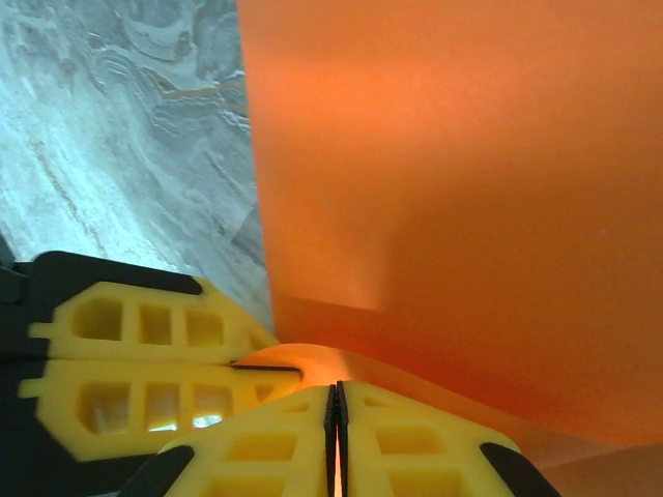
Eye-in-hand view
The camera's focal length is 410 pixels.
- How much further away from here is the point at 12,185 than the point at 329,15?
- about 237mm
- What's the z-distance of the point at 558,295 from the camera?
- about 67mm
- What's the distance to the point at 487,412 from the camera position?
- about 81mm
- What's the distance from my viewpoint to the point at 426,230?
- about 82mm
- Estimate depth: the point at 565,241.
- about 65mm
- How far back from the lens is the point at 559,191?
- about 63mm
